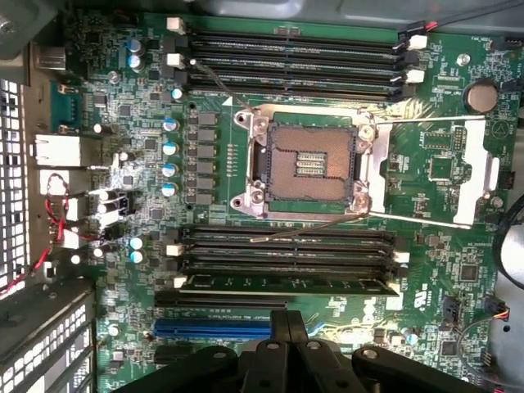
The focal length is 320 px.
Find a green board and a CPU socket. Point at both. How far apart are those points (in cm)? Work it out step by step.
Green board: pixel (426, 151), depth ≈ 22.1 cm
CPU socket: pixel (299, 163), depth ≈ 21.6 cm
Offset across the image ≈ 8.9 cm
Depth offset = 22.1 - 21.6 = 0.5 cm
Total distance = √(offset across the image² + depth offset²) = √(8.9² + 0.5²) = 8.9 cm
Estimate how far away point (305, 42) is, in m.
0.207
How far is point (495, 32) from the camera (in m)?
0.207
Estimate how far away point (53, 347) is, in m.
0.175
